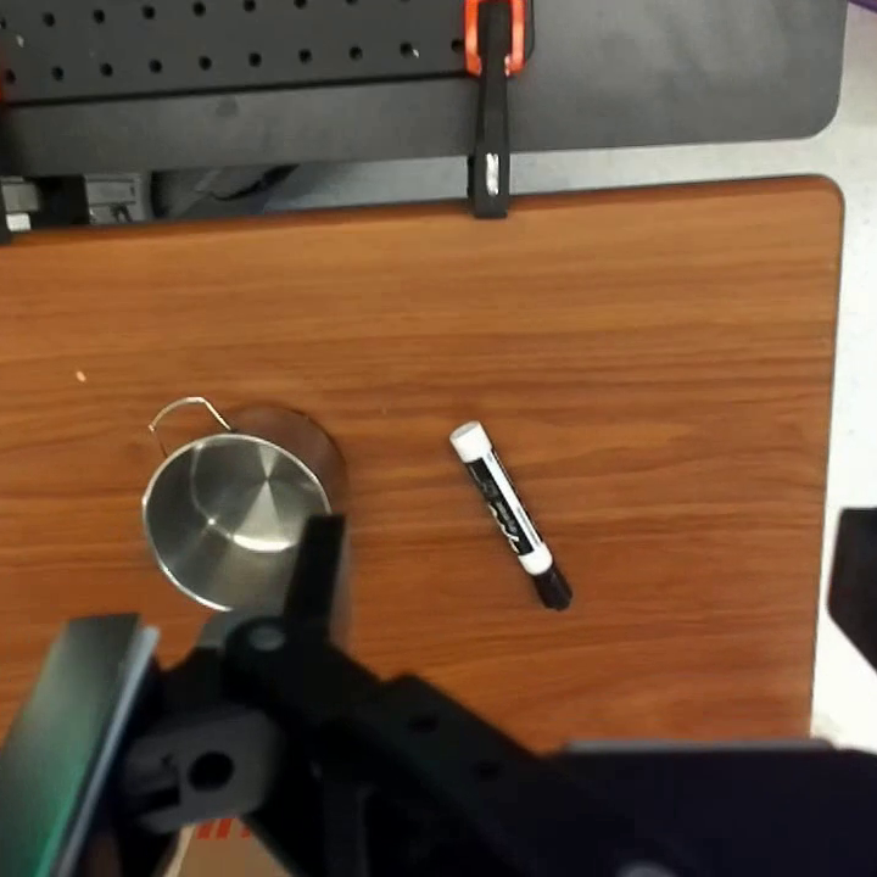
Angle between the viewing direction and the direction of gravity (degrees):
17 deg
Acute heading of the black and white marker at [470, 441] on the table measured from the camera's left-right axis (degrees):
61 deg
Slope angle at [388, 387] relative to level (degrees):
0 deg
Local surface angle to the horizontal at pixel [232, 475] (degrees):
8 deg
